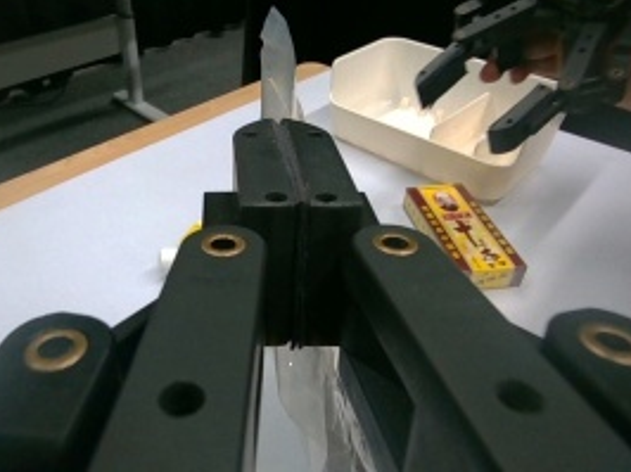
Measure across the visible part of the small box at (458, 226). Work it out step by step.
Actual span ~ 12.4 cm
Opposite edges: (420, 187), (515, 283)
Apparent span = sqrt((515 - 420)**2 + (283 - 187)**2) = 135 px
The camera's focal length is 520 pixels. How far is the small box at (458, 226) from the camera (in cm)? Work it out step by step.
Depth = focal length * actual span / apparent span = 520 * 12.4 / 135 = 47.8 cm
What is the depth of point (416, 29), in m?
1.255
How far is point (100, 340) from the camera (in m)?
0.060
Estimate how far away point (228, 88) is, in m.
2.301
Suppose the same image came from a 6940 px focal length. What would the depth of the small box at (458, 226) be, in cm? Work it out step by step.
Depth = focal length * actual span / apparent span = 6940 * 12.4 / 135 = 637.5 cm
